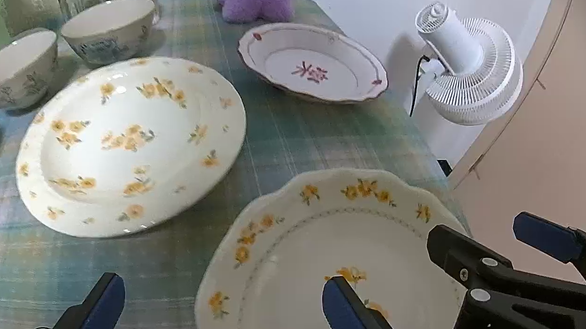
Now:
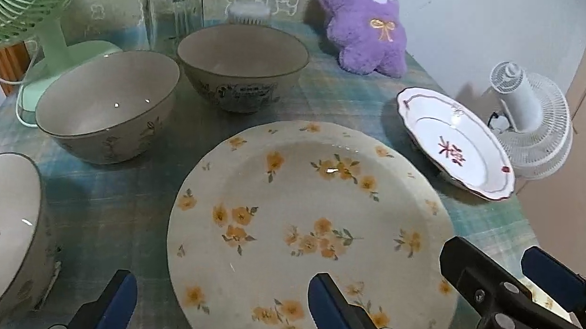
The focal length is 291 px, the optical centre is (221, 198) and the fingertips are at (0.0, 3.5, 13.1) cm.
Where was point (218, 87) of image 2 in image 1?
[79, 47]
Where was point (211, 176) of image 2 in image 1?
[60, 103]
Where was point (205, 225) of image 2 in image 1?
[45, 131]
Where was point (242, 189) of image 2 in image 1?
[80, 110]
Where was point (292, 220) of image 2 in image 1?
[110, 127]
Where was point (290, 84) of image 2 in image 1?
[133, 35]
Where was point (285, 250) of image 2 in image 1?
[99, 146]
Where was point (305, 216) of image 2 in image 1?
[122, 124]
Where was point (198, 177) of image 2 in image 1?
[51, 104]
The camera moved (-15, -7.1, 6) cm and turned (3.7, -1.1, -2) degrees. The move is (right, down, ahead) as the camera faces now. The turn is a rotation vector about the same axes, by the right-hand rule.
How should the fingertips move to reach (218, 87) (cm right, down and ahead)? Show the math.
Same point in image 1: (79, 47)
Lens distortion: too large to triangulate
Depth by eye ≈ 22.8 cm
Right of the camera ≈ -0.3 cm
Down from the camera ≈ -9.1 cm
From the fingertips = (right, down, depth) - fingertips = (-0.3, -9.1, 22.8) - (0.0, 3.5, 13.1) = (-0.3, -12.6, 9.7) cm
Would closing now pinch that exact spot? no
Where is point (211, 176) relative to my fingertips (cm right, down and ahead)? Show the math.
Same point in image 1: (60, 103)
Lens distortion: too large to triangulate
Depth by eye ≈ 19.9 cm
Right of the camera = (x - centre x) * depth / focal length = (211 - 221) * 19.9 / 291 = -0.7 cm
Down from the camera = (y - centre y) * depth / focal length = (176 - 198) * 19.9 / 291 = -1.5 cm
From the fingertips = (right, down, depth) - fingertips = (-0.7, -1.5, 19.9) - (0.0, 3.5, 13.1) = (-0.7, -5.0, 6.8) cm
Would closing now pinch that exact spot? no
